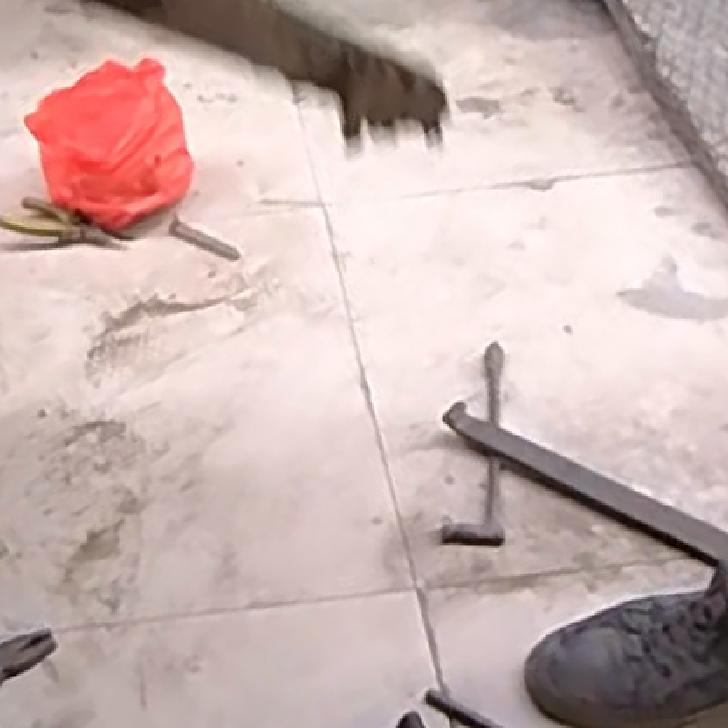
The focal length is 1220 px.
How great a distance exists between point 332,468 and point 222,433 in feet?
0.39

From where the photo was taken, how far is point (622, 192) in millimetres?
1468

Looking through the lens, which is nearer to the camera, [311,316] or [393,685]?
[393,685]

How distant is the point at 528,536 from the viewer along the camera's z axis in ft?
3.50

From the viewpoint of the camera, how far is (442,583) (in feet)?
3.35

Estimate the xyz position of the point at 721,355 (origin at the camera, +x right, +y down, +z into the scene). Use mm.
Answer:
(347, -8, 1233)

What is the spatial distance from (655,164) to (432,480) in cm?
59.9

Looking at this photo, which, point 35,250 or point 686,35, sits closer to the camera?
point 35,250

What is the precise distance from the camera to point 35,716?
92.5 centimetres

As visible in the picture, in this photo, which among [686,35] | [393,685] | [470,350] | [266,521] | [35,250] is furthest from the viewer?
[686,35]

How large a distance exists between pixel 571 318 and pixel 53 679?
2.111ft

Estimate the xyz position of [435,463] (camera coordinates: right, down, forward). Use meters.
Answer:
(0.064, 0.092, 1.129)

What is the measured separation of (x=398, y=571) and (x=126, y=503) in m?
0.26

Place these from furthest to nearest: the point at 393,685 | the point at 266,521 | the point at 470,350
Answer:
the point at 470,350 > the point at 266,521 > the point at 393,685

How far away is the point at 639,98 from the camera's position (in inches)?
63.38

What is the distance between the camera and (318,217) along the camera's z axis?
4.662ft

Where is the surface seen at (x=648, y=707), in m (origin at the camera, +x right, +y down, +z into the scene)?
(0.204, 0.249, 0.904)

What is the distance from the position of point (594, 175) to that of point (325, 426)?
0.53 m

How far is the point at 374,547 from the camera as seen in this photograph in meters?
1.06

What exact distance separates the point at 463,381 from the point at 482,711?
381 millimetres

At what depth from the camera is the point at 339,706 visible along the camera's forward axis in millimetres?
924

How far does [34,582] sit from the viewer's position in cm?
102.6

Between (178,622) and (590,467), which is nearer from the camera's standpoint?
(178,622)
